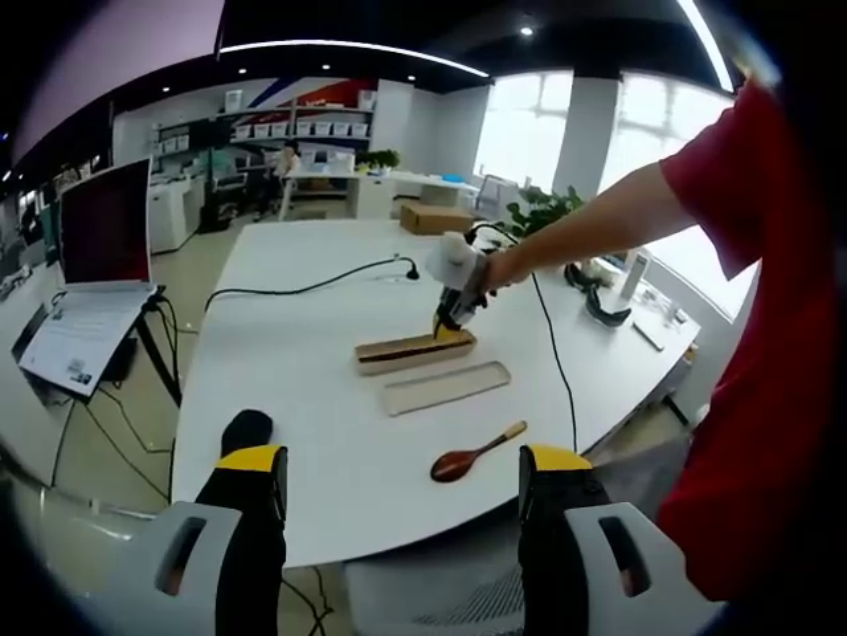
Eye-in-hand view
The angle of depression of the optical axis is 34°.
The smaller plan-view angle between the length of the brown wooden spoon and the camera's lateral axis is 36°.
